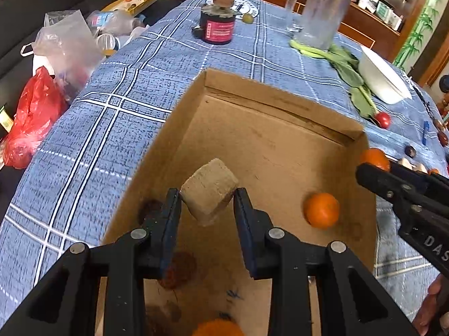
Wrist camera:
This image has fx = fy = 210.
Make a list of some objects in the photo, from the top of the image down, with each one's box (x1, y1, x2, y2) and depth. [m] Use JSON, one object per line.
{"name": "clear plastic bag", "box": [32, 10, 104, 103], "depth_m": 0.455}
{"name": "clear plastic bag", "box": [43, 10, 77, 27], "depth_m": 0.460}
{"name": "green leafy vegetable", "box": [290, 40, 377, 118], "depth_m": 0.316}
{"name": "red tomato", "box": [374, 112, 391, 129], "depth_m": 0.241}
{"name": "orange fruit", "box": [359, 148, 390, 171], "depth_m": 0.126}
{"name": "orange fruit", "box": [304, 193, 340, 229], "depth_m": 0.149}

